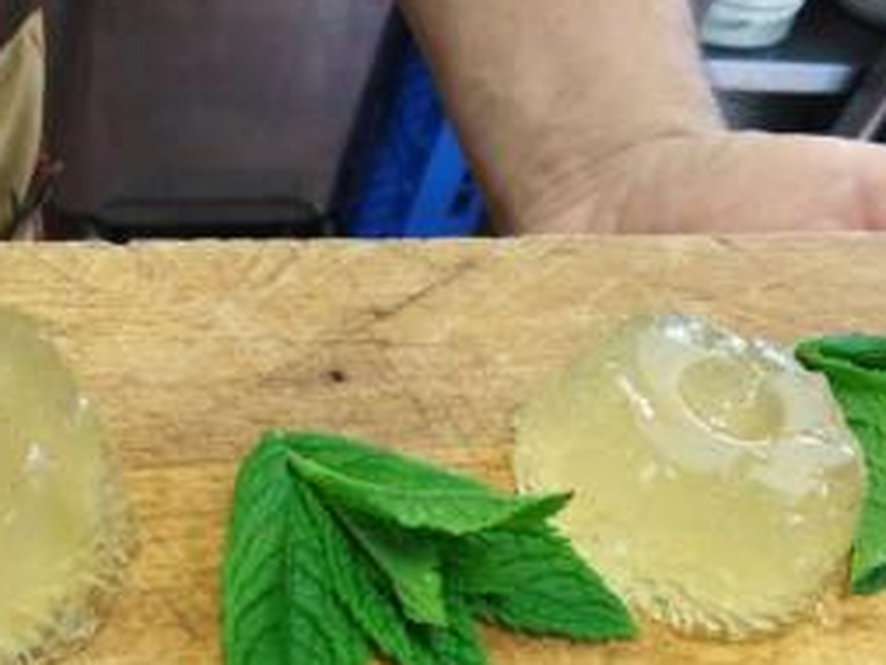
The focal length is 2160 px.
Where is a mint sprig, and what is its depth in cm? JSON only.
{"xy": [379, 593], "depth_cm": 36.5}
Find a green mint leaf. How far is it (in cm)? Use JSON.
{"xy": [285, 628], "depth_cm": 35.4}
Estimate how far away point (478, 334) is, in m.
0.41
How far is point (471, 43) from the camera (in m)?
0.51
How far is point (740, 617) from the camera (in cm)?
38.5
